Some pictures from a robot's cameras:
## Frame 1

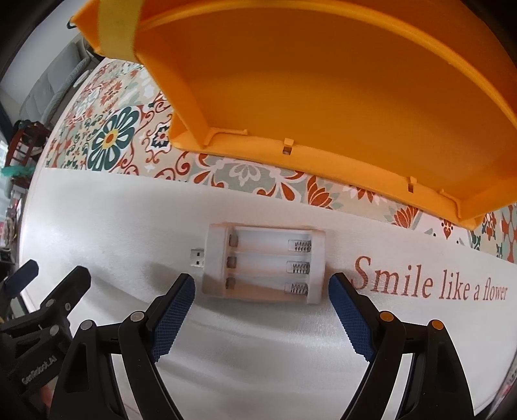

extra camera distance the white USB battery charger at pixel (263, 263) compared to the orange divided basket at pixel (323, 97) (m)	0.05
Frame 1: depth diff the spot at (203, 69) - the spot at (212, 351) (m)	-0.05
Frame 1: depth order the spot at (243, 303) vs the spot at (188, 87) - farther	spot at (243, 303)
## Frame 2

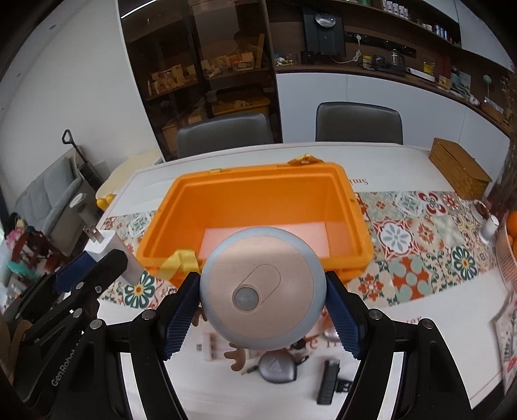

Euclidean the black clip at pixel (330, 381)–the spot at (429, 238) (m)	0.37
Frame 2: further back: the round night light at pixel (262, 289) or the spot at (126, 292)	spot at (126, 292)
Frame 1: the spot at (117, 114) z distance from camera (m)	0.18
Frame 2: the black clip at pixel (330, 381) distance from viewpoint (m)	0.19
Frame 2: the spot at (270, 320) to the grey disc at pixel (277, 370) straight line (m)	0.20
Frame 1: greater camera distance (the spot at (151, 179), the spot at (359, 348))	spot at (151, 179)
